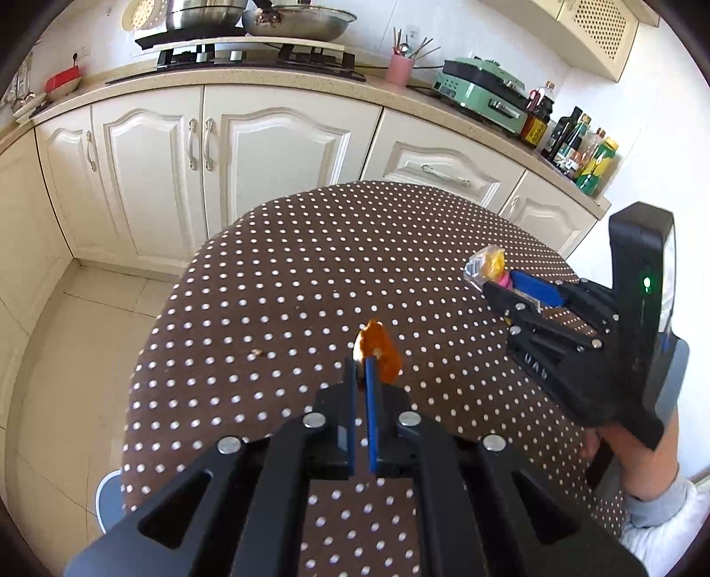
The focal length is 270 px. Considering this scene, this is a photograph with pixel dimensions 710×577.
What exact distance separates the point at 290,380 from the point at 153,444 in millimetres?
86

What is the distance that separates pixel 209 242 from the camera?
19.5 centimetres

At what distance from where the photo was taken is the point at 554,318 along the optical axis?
0.247 meters

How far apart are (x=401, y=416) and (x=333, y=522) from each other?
0.246 feet

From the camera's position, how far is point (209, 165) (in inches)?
22.00

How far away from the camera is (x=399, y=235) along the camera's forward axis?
0.816ft

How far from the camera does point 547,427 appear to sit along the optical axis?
158mm

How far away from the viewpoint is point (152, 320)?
0.810 m

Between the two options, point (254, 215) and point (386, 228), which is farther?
point (386, 228)

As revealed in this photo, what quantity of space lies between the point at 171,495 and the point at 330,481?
0.281 feet

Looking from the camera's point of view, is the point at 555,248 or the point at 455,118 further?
the point at 555,248

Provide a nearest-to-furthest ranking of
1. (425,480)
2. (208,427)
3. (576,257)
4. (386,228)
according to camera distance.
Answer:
(425,480) < (208,427) < (386,228) < (576,257)

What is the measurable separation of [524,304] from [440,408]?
0.096 metres

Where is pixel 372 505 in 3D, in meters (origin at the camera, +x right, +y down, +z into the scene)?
(0.008, 0.104, 0.107)

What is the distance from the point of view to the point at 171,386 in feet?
0.382

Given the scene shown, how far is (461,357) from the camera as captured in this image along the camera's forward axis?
0.590 ft

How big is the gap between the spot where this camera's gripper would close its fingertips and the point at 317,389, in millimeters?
28

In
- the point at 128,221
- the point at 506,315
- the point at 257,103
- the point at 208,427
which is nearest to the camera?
the point at 208,427

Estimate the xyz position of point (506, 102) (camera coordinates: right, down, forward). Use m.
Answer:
(0.411, -0.535, 0.522)

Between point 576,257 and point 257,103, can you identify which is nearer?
point 257,103

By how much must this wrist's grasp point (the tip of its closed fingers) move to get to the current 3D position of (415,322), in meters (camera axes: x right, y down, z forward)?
(0.041, -0.017, 0.058)

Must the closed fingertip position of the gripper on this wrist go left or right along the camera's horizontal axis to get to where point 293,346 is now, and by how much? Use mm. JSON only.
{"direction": "left", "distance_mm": 36}

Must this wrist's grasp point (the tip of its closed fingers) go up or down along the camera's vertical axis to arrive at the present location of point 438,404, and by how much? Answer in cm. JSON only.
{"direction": "down", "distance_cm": 3.0}

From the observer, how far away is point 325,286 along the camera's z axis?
0.187 meters

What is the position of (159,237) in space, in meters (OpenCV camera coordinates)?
(-0.662, -0.200, 0.727)

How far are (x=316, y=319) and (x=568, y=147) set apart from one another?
1.026 meters

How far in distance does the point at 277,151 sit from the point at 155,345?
571 mm
